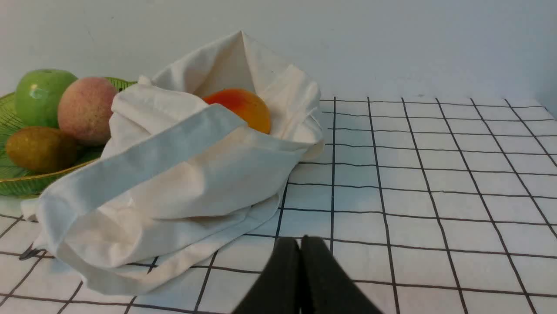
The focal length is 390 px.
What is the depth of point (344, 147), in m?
0.460
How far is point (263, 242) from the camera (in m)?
0.340
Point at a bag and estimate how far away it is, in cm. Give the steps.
Pixel: (173, 183)
Edge pixels: (111, 116), (257, 227)
Size in the image = √((257 − 111)² + (227 − 116)²) = 183 px
Actual size ≈ 15.4 cm
Depth = focal length × actual size ÷ size in the image = 390 × 15.4 ÷ 183 = 32.8 cm
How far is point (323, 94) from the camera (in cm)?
56.5
